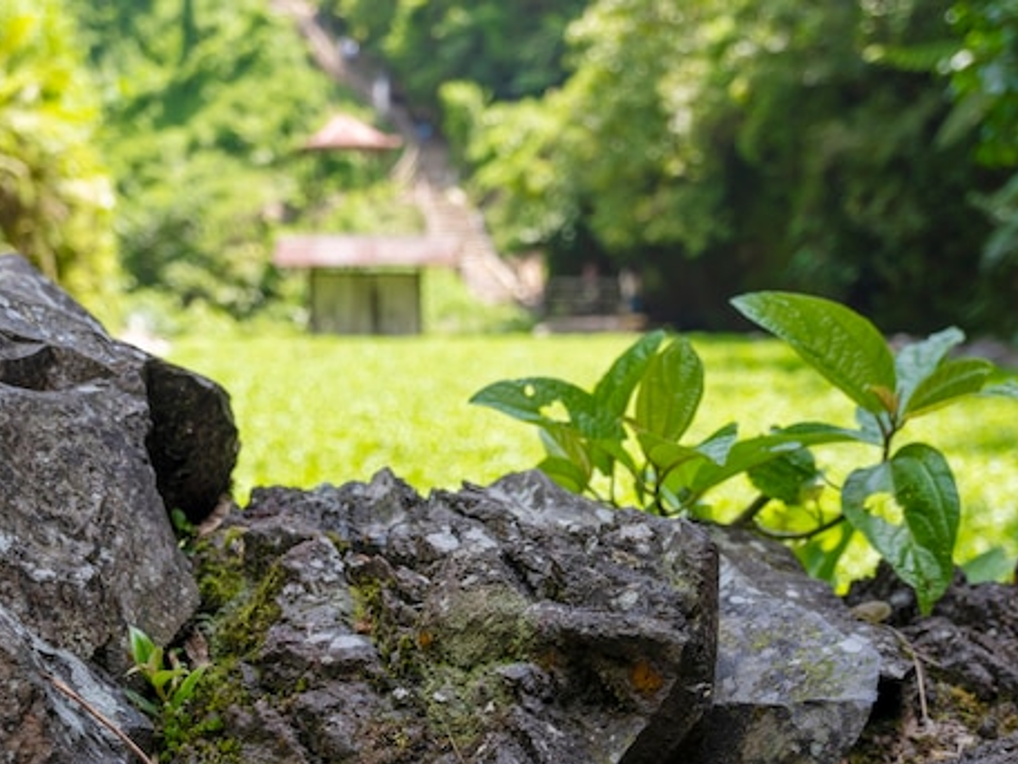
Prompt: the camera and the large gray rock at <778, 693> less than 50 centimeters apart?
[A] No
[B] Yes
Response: A

